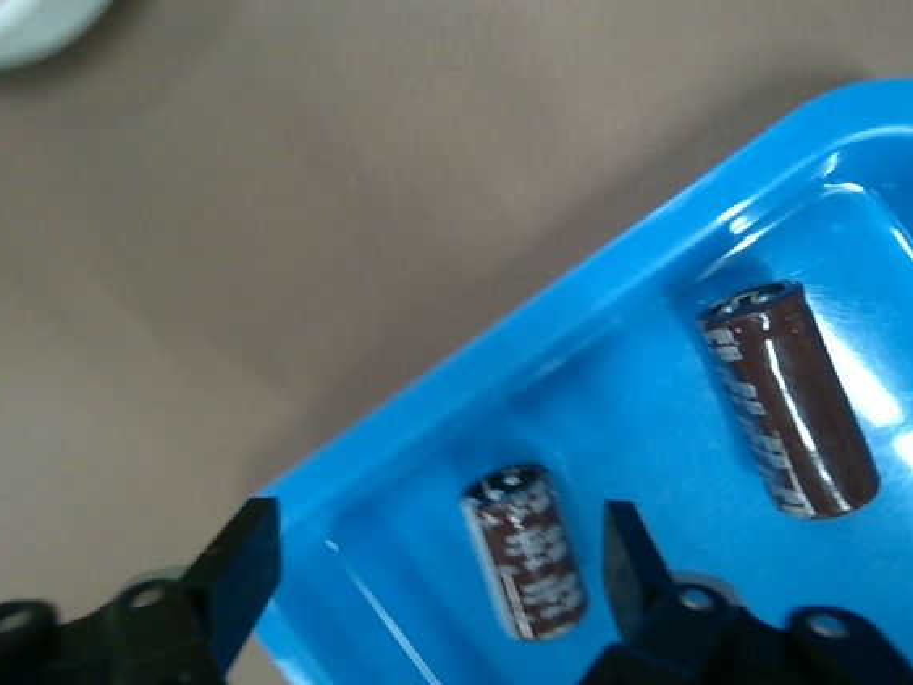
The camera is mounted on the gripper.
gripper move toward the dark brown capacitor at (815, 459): right 10.0 cm / up 2.0 cm / forward 0.5 cm
